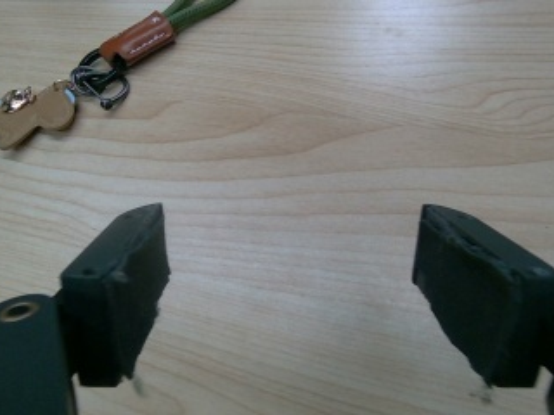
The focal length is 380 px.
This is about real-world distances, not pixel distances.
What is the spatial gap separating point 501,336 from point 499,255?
0.01 m

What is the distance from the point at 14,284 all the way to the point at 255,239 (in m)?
0.10

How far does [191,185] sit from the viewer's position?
0.17 meters

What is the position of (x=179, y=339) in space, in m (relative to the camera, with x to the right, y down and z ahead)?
(-0.037, 0.050, 0.139)

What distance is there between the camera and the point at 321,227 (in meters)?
0.15

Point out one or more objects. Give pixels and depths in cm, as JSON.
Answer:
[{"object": "leather keychain", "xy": [25, 116], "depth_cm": 18.8}]

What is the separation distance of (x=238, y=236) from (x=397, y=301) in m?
0.07

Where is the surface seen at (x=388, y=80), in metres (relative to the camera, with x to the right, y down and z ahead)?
(0.054, -0.062, 0.186)

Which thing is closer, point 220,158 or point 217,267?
point 217,267

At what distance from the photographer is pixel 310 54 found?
0.20m

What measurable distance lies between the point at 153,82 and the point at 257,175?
8.4 centimetres

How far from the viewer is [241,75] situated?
195 millimetres

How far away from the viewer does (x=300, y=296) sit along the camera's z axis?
14.4 centimetres

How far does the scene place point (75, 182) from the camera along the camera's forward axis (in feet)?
0.57

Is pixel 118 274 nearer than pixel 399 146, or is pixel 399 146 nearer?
pixel 118 274

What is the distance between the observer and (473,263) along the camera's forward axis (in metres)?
0.08

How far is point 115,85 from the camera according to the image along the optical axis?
19.9 centimetres

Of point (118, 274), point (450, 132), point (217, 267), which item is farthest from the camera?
point (450, 132)
